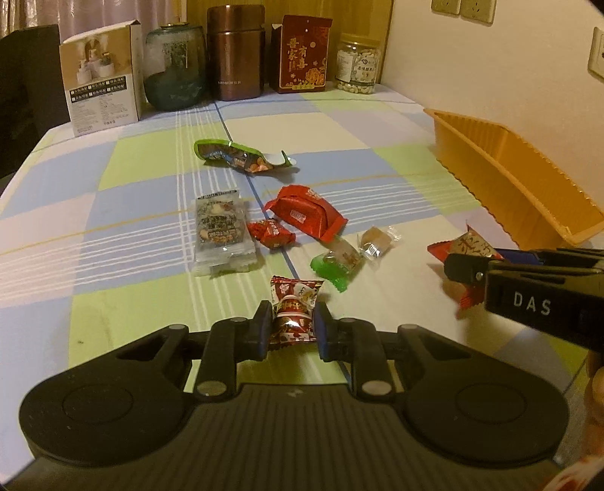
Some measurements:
### Work out how far pixel (134, 369) is from the camera's viewpoint. (in m)
0.061 meters

### What's the depth to pixel (424, 28) in m?
0.466 meters

### What is the distance between the camera and pixel (450, 53) in m?
0.436 meters

### What depth does the camera see pixel (94, 96) at in m?
0.341 meters

### Of pixel (253, 425) and pixel (457, 325), which lies nearer to the camera?
Pixel (253, 425)

### Give the depth of pixel (128, 45) relative to the camera. (in m)
0.310 meters

### What distance separates pixel (94, 96) from pixel (128, 45) in m?
0.104 meters

